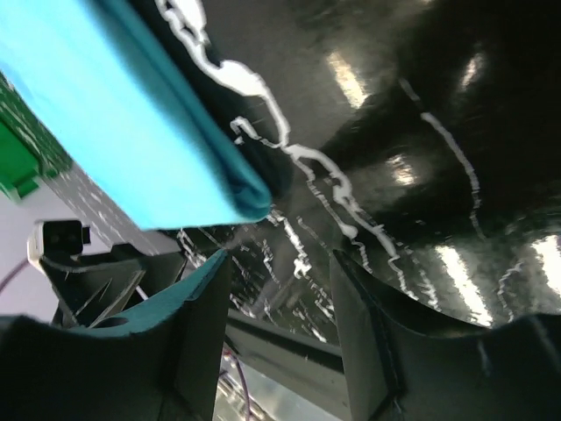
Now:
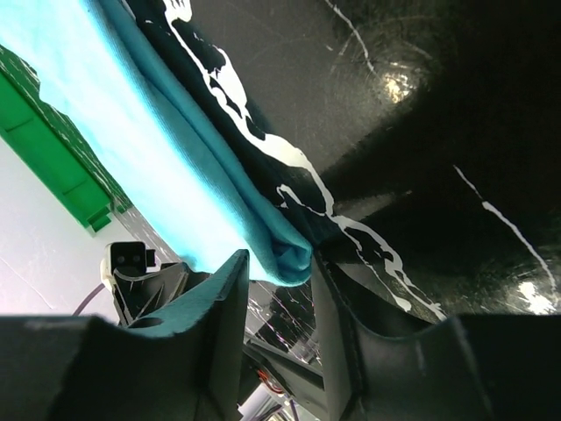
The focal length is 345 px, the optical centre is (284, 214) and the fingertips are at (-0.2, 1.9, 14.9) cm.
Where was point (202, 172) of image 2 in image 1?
[157, 99]
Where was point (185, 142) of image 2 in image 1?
[137, 67]
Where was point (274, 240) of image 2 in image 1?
[233, 179]
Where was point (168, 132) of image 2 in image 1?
[119, 53]
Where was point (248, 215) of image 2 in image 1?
[207, 150]
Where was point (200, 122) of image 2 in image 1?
[153, 48]
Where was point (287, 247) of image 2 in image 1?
[245, 185]
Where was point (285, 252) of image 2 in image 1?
[242, 189]
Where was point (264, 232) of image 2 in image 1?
[223, 171]
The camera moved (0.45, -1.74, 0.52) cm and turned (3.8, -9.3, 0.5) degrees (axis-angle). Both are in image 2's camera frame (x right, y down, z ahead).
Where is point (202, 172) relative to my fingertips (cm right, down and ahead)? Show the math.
In image 1: (157, 99)
Lens distortion: small
With the camera's turn undone = (157, 99) rotated by (-3.8, 9.3, -0.5) degrees = (218, 129)
Shift in y = 129 - 172 = -43 px
Pixels from centre = 129 - 214 = -85 px
Depth = (focal length * move down - pixels from centre * move ahead) / shift = (345 * (-1.74) - (-85) * 0.52) / (-43) = (-600.3 - (-44.2)) / (-43) = -556.1 / (-43) = 12.9 cm
Right of the camera = (x - centre x) * depth / focal length = (202 - 284) * 12.9 / 345 = -3.1 cm
Down from the camera = (y - centre y) * depth / focal length = (172 - 214) * 12.9 / 345 = -1.6 cm
From the fingertips = (right, down, depth) - fingertips = (-3.1, -1.6, 12.9) - (-0.2, 1.9, 14.9) = (-2.9, -3.5, -2.0) cm
Would the fingertips close on that exact spot? no
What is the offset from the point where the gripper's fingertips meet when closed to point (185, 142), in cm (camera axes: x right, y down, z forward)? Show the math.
In image 1: (137, 67)
Lens distortion: small
With the camera's turn undone = (137, 67) rotated by (-3.8, 9.3, -0.5) degrees = (201, 101)
Shift in y = 101 - 142 = -41 px
Pixels from centre = 101 - 214 = -113 px
Depth = (focal length * move down - pixels from centre * move ahead) / shift = (345 * (-1.74) - (-113) * 0.52) / (-41) = (-600.3 - (-58.76)) / (-41) = -541.54 / (-41) = 13.2 cm
Right of the camera = (x - centre x) * depth / focal length = (185 - 284) * 13.2 / 345 = -3.8 cm
Down from the camera = (y - centre y) * depth / focal length = (142 - 214) * 13.2 / 345 = -2.8 cm
From the fingertips = (right, down, depth) - fingertips = (-3.8, -2.8, 13.2) - (-0.2, 1.9, 14.9) = (-3.6, -4.7, -1.7) cm
Would the fingertips close on that exact spot? no
